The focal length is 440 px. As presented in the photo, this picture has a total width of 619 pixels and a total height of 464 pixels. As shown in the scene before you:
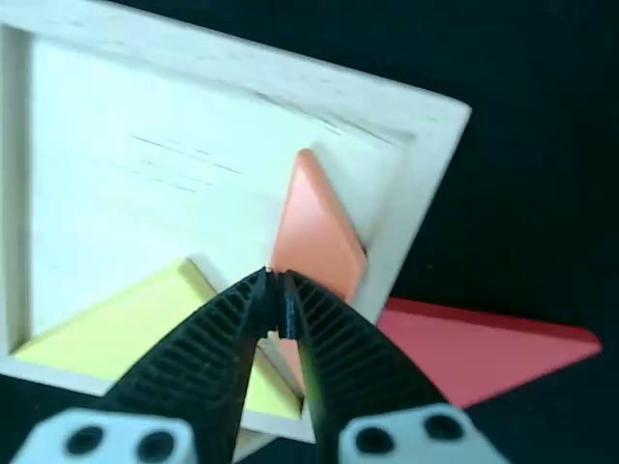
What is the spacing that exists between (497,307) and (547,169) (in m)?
0.046

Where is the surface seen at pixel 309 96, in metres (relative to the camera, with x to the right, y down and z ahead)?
(0.001, -0.032, 0.110)

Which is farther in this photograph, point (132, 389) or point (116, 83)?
point (116, 83)

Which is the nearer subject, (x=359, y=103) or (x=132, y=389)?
(x=132, y=389)

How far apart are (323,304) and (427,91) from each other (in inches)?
2.41

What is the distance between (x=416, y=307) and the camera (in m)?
0.136

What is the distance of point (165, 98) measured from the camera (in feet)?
0.382

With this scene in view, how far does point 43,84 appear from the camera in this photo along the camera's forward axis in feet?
0.380

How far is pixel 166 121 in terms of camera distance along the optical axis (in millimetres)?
119

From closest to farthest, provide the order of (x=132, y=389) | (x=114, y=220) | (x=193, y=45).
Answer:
(x=132, y=389)
(x=193, y=45)
(x=114, y=220)

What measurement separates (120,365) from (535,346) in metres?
0.134

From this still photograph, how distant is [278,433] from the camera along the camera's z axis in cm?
15.5

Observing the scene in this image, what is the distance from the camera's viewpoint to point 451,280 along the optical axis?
0.447ft

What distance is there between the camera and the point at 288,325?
0.376 feet

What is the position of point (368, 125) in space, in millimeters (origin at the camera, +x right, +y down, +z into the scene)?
(17, -26, 114)

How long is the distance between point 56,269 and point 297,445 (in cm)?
10.7

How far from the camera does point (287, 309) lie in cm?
11.6

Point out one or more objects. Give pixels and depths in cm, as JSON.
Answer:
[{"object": "red triangle", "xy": [474, 354], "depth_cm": 13.7}, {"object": "orange parallelogram", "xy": [315, 226], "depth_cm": 12.6}, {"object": "yellow triangle", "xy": [115, 333], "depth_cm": 14.6}, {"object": "square wooden tray", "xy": [426, 184], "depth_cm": 11.8}]
